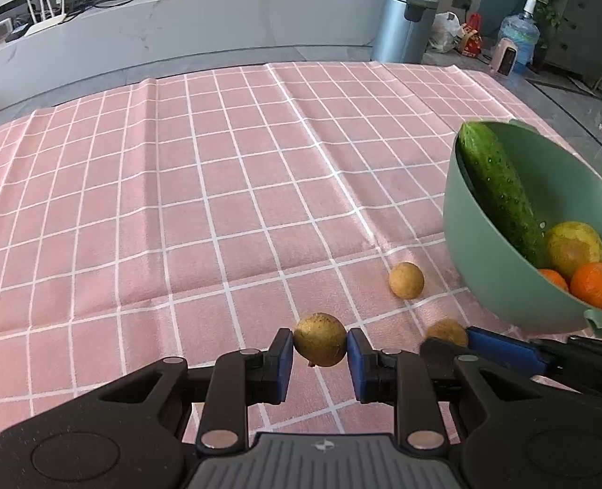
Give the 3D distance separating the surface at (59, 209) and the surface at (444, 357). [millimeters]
322 mm
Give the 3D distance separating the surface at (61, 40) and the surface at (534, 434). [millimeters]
1748 mm
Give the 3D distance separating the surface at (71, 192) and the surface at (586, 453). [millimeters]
368 mm
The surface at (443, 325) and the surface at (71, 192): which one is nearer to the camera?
the surface at (443, 325)
